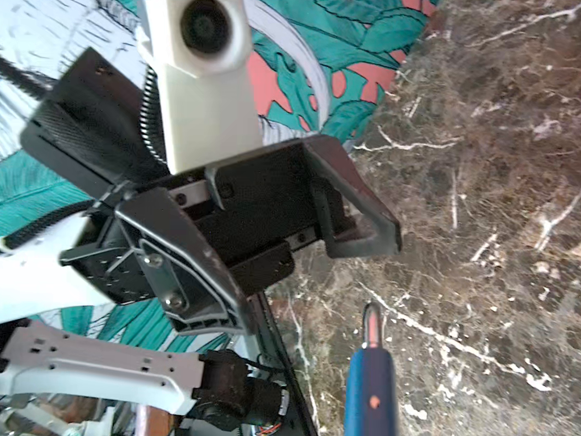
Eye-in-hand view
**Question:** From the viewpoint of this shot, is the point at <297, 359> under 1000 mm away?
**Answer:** Yes.

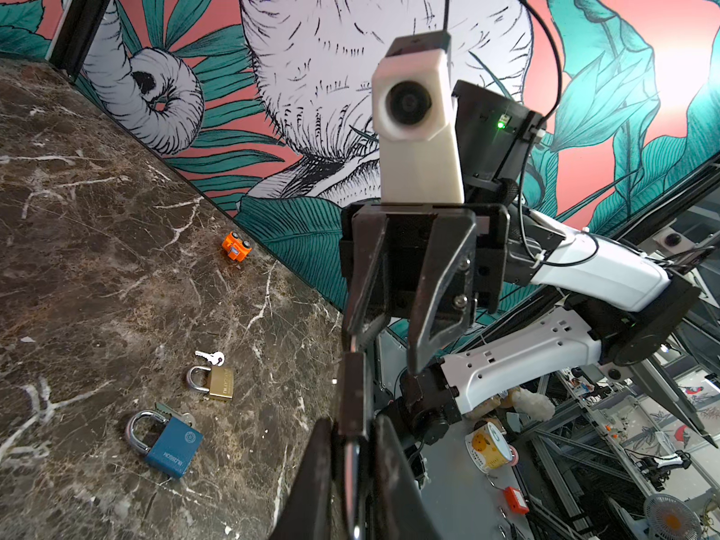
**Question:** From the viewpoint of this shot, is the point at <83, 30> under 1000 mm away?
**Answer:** Yes.

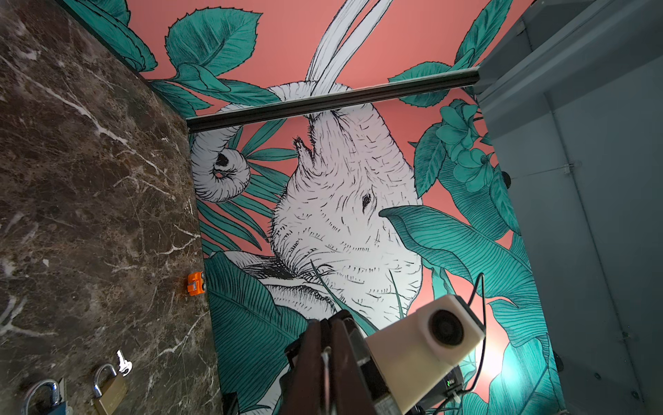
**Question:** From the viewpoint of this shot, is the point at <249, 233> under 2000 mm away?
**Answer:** Yes.

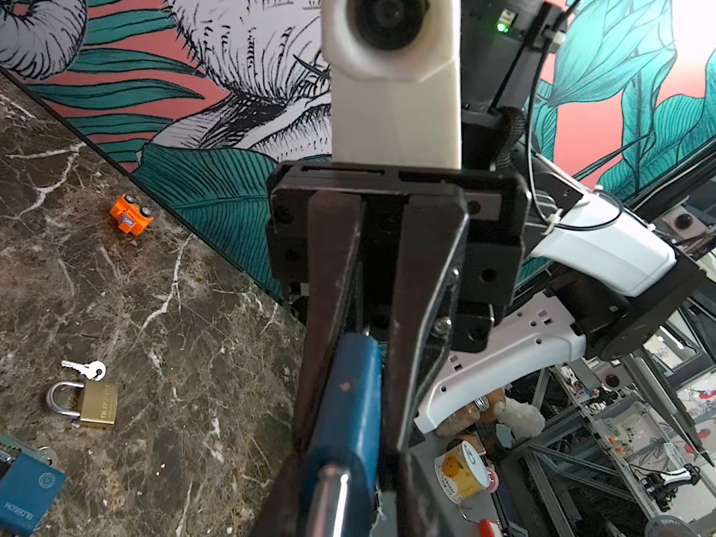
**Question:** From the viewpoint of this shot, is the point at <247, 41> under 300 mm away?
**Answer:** No.

